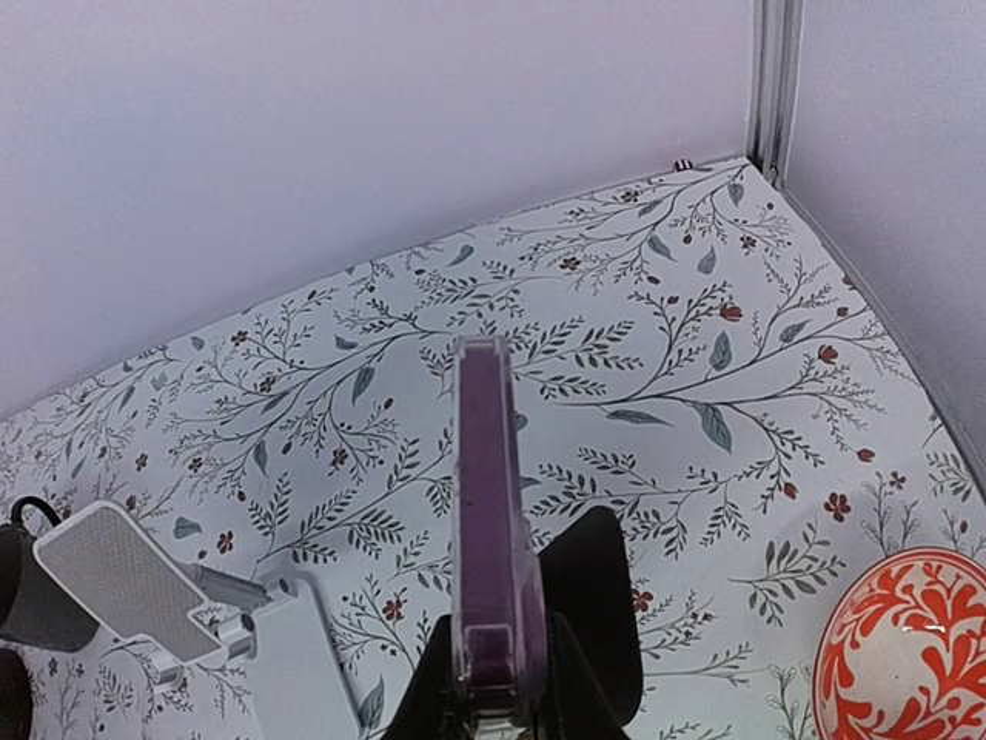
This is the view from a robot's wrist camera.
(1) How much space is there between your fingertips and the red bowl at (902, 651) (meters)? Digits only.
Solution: 0.241
